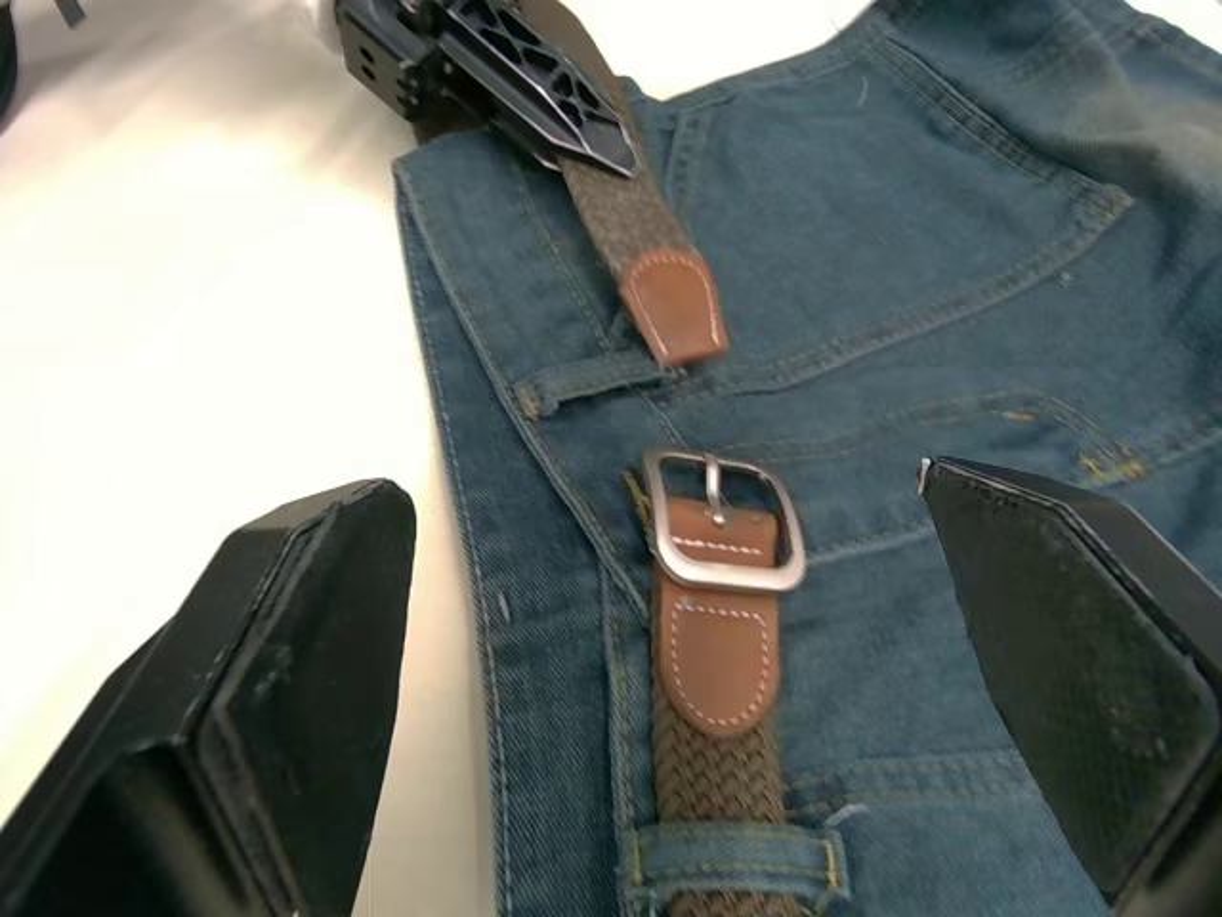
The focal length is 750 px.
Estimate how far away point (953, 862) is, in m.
0.169
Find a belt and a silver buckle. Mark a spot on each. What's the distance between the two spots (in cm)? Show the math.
Belt: pixel (451, 65), depth: about 24.5 cm
Silver buckle: pixel (711, 574), depth: about 17.9 cm
Difference across the image: about 17.5 cm
Depth difference = 24.5 - 17.9 = 6.6 cm
Distance = sqrt(difference across the image^2 + depth difference^2) = sqrt(17.5^2 + 6.6^2) = 18.7 cm
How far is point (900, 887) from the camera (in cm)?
16.5
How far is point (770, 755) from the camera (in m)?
0.168
